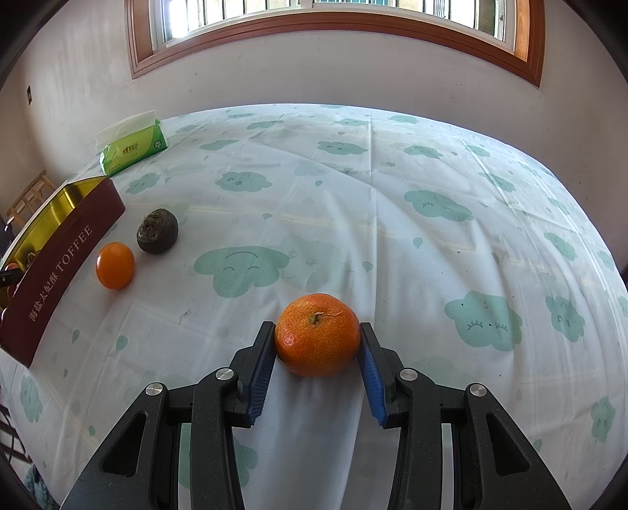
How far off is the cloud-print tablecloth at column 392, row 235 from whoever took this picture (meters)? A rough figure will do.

0.18 m

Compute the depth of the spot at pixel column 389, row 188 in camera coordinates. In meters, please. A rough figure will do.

0.22 m

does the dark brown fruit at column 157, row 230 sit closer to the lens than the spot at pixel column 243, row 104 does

yes

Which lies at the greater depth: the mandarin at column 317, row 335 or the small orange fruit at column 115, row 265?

the small orange fruit

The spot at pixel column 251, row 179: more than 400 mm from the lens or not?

no

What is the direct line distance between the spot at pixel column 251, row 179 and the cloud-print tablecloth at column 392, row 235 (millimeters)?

158 mm

